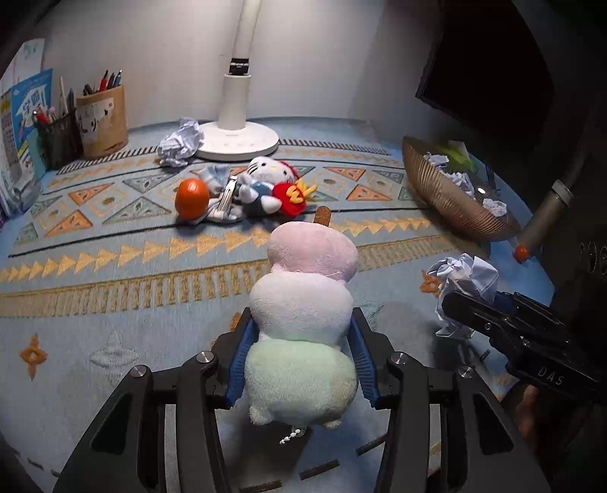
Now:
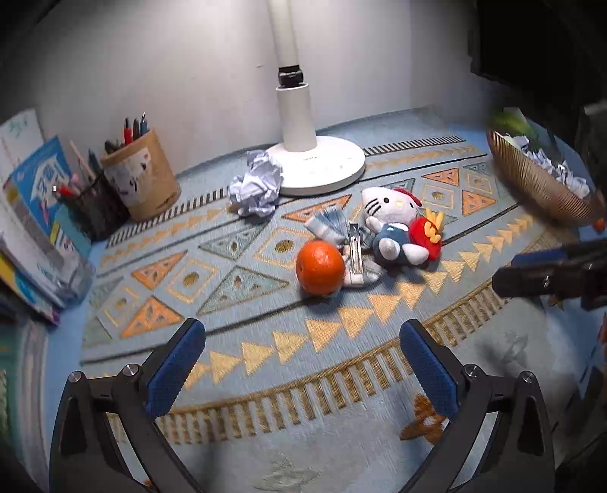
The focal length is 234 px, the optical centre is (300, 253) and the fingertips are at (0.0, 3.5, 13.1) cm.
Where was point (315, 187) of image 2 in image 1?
[223, 154]
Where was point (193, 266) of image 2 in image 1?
[113, 193]
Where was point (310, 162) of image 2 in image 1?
[230, 137]
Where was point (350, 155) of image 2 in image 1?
[265, 138]
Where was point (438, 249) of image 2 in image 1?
[298, 210]
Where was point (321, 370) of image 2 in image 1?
[167, 272]
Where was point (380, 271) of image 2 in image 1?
[240, 215]
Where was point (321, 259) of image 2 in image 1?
[191, 190]
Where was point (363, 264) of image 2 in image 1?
[230, 209]
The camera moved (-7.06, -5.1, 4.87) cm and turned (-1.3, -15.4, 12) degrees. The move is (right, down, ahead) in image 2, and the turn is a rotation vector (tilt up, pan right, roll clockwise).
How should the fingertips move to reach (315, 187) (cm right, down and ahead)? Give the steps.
Match in image 1: (223, 154)
Lens distortion: too large to triangulate
Depth by eye ≈ 26.1 cm
Right of the camera = (x − centre x) × depth / focal length = (315 − 300) × 26.1 / 234 = 1.7 cm
Down from the camera = (y − centre y) × depth / focal length = (187 − 253) × 26.1 / 234 = -7.4 cm
Offset = (right, down, depth) − fingertips = (1.7, -7.4, 26.1) − (0.0, 3.5, 13.1) = (1.7, -10.9, 13.0) cm
If I closed now, would that point be between the fingertips? no
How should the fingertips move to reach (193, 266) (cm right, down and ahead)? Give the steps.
Match in image 1: (113, 193)
Lens distortion: too large to triangulate
Depth by eye ≈ 22.6 cm
Right of the camera ≈ -11.2 cm
Down from the camera ≈ 1.3 cm
Offset = (right, down, depth) − fingertips = (-11.2, 1.3, 22.6) − (0.0, 3.5, 13.1) = (-11.2, -2.2, 9.5) cm
If I closed now, would that point be between the fingertips? no
